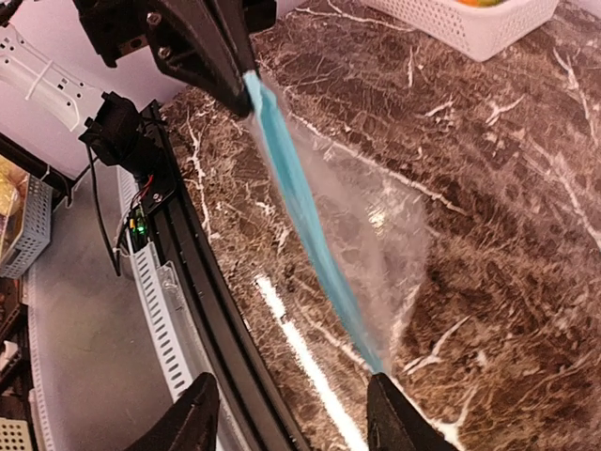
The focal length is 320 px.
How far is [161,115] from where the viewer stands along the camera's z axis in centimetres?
57.9

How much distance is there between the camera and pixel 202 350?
12.91 inches

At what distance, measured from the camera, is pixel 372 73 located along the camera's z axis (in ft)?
1.293

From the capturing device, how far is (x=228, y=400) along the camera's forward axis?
0.955 ft

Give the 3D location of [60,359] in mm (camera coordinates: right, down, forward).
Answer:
(-403, 232, 428)

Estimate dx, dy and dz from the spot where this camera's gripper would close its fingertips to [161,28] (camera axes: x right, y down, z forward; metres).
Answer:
(-0.058, -0.139, 0.023)

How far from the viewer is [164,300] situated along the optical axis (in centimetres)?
37.8

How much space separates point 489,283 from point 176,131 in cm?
51.8

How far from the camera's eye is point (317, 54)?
18.00 inches

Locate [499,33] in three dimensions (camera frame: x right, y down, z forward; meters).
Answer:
(0.243, -0.226, 0.276)

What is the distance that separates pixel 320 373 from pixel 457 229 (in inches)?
7.21

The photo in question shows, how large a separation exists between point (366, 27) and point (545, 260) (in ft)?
1.397

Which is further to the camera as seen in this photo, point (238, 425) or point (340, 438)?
point (238, 425)

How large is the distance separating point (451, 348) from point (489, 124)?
0.239 m

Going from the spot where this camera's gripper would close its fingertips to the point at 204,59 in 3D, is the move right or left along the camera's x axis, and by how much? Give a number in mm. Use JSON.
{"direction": "left", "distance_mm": 31}

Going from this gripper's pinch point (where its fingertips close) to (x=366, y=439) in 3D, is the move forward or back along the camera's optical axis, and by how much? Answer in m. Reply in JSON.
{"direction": "forward", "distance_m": 0.137}

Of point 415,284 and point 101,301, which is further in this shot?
point 101,301

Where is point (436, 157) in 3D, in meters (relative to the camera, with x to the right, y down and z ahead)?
(0.152, -0.072, 0.311)

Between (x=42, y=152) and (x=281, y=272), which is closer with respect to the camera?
(x=281, y=272)

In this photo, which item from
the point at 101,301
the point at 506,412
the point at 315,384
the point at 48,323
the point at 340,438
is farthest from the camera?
the point at 48,323

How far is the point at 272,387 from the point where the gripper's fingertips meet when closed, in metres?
0.217

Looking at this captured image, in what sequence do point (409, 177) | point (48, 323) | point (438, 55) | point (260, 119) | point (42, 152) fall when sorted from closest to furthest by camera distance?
point (260, 119)
point (409, 177)
point (438, 55)
point (48, 323)
point (42, 152)

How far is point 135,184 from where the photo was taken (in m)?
0.509

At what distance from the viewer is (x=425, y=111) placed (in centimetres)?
33.8

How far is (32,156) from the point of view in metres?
0.538

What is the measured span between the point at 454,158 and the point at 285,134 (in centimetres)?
26.6

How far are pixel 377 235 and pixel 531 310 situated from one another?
0.164 m
